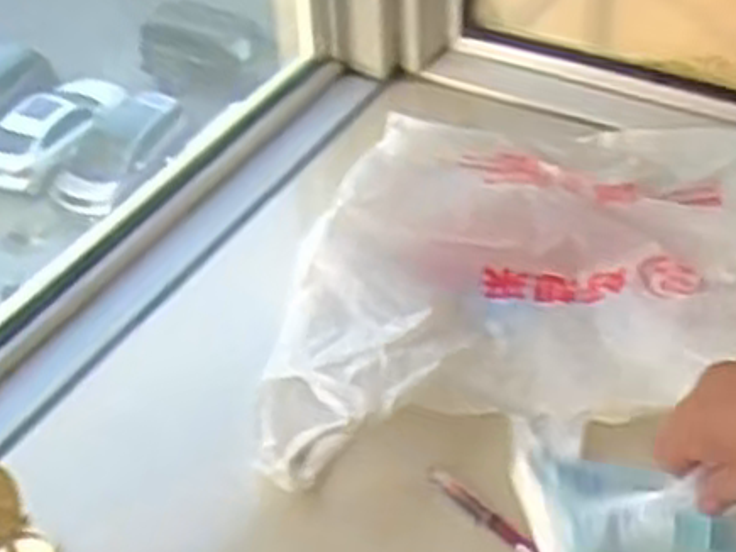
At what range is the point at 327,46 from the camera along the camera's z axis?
1122 mm

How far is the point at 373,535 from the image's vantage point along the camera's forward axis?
770 mm

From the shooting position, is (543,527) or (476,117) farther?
(476,117)

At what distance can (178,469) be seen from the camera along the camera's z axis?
966 millimetres

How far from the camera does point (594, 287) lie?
0.89 metres

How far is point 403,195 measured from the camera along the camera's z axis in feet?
3.15

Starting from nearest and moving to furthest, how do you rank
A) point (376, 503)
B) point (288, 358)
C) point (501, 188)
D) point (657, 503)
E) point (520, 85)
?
point (657, 503)
point (376, 503)
point (288, 358)
point (501, 188)
point (520, 85)

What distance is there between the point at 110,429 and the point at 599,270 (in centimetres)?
39.0

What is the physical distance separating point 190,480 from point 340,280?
21.8 cm

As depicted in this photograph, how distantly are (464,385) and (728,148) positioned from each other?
33.3cm

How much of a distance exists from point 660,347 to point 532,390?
0.09m

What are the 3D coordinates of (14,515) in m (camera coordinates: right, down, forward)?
(-0.208, 0.141, 0.727)

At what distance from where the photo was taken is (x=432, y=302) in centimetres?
85.5

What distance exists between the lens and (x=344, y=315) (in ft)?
2.88

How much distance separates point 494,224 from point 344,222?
11.3cm

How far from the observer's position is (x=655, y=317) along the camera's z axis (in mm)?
842

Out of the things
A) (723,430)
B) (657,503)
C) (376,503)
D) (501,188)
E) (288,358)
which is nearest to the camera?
(723,430)

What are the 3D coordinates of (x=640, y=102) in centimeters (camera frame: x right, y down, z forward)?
(23.4, -14.9, 105.2)

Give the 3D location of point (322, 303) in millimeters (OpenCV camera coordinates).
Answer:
(-33, 20, 886)

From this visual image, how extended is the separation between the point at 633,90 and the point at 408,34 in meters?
0.21

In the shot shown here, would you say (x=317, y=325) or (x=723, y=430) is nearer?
(x=723, y=430)

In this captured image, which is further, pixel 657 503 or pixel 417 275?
pixel 417 275

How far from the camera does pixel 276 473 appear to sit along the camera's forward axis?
767 mm
